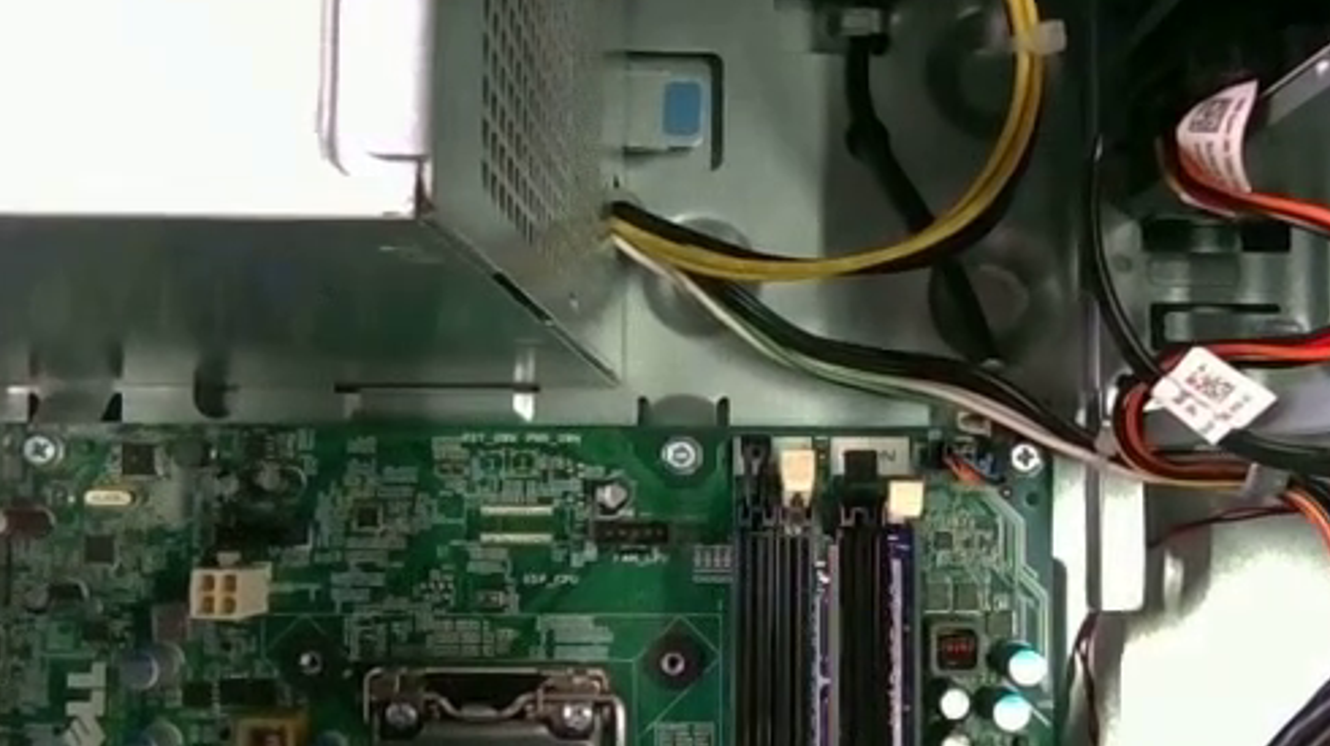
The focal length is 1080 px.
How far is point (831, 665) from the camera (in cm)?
21.9
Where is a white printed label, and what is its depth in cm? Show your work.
Pixel: (1203, 394)
Opposite edges: (1173, 369), (1248, 423)
Span in pixels = √((1248 - 1173)² + (423 - 369)²) = 92 px
Real span ≈ 1.3 cm
Depth = focal length · real span / span in pixels = 1080 · 1.3 / 92 = 15.3 cm
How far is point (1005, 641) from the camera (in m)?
0.225
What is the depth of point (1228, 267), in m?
0.237
